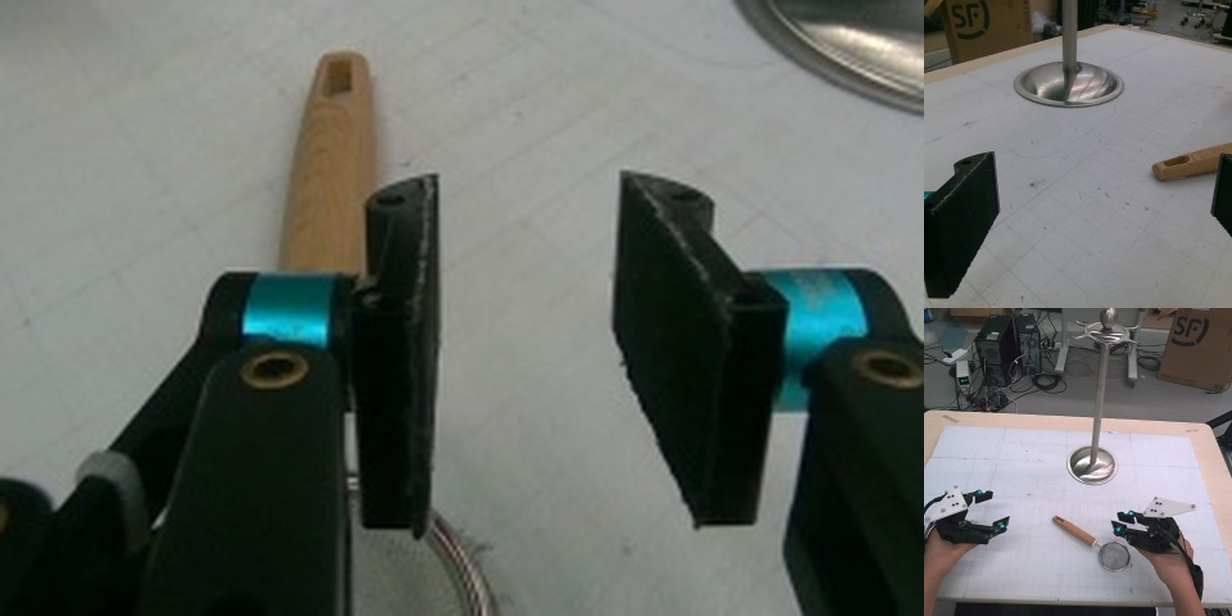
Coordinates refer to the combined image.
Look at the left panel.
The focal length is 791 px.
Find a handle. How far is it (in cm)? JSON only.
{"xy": [331, 168], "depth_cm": 20.7}
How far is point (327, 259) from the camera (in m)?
0.19
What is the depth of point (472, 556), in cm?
15.5
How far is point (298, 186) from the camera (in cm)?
20.8
